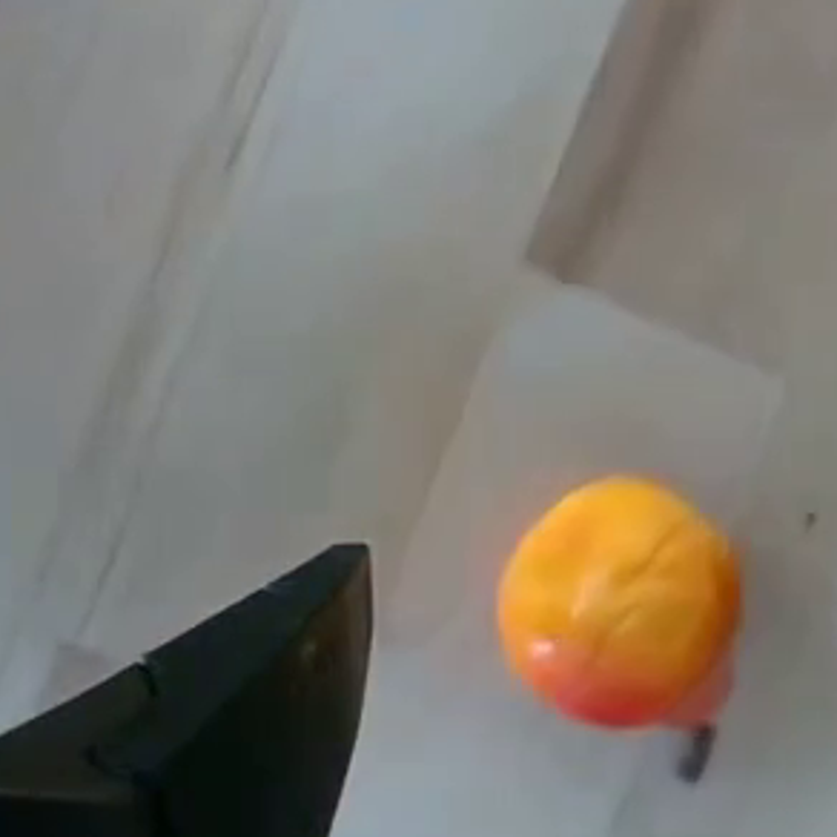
Could you tell me the width of the orange fruit at 620,574 (inches)?
Answer:
about 1 inch
Guess how far the orange fruit at 620,574 is from the lens. Measure in inches.
Answer:
about 4 inches
